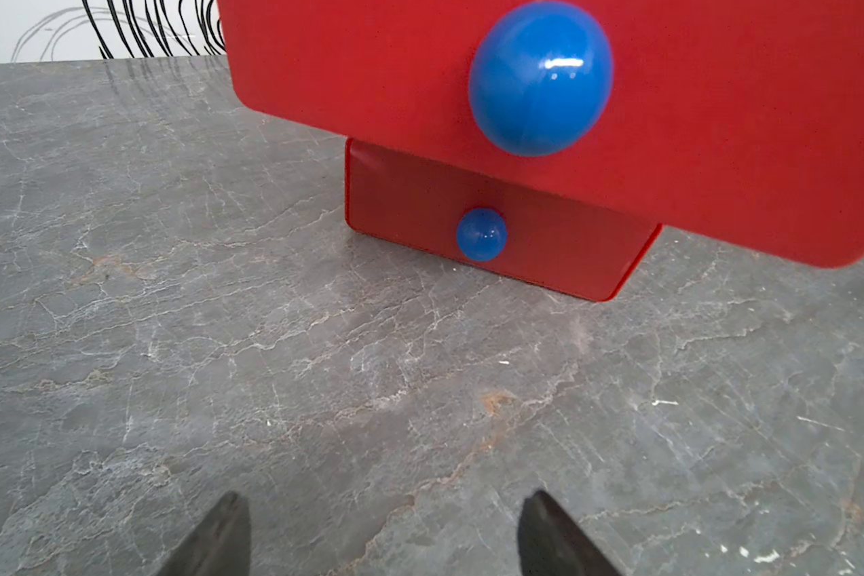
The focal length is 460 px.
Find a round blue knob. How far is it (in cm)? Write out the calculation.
Position in the image: (542, 66)
Edge pixels: (492, 29), (590, 127)
Span in pixels = sqrt((590 - 492)^2 + (127 - 29)^2) = 139 px
Real span ≈ 2.9 cm
Distance from the camera = focal length * real span / span in pixels = 460 * 2.9 / 139 = 9.6 cm
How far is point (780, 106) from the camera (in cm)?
10.3
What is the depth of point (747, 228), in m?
0.12
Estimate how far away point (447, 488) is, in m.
0.22
